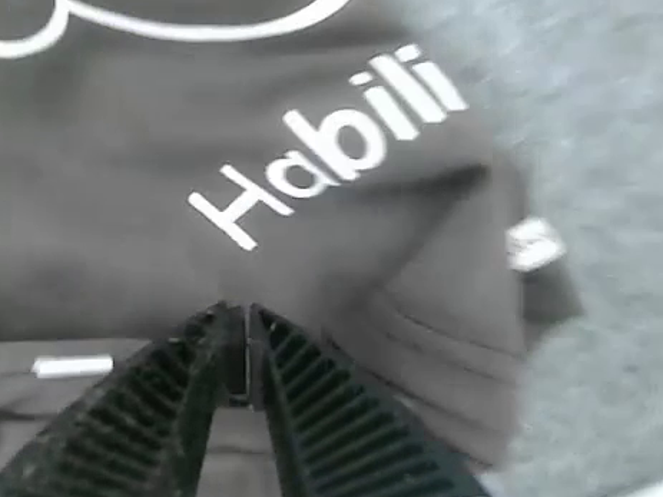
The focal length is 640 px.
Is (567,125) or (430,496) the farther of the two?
(567,125)

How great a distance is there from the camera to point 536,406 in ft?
0.647

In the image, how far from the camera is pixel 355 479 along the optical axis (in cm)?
8.9

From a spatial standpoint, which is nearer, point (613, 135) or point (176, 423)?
point (176, 423)

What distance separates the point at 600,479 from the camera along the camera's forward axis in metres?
0.208

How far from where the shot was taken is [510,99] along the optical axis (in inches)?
6.43

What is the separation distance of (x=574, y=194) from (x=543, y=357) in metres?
0.050

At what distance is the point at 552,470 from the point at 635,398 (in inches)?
1.32

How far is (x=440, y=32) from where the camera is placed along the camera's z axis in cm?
15.6

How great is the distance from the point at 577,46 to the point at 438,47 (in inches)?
1.36

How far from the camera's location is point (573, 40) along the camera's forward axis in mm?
161

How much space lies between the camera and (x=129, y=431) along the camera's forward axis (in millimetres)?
95

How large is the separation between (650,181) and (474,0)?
0.068 meters

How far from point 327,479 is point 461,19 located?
113 mm

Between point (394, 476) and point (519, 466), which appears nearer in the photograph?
point (394, 476)

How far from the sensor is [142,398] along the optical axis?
103 mm

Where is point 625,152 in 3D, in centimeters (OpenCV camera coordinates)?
(7.6, -2.5, 17.2)

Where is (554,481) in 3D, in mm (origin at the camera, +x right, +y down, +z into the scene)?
(70, 73, 208)

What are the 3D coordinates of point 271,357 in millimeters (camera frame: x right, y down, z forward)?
(-11, 20, 117)

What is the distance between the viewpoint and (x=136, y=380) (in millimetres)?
107
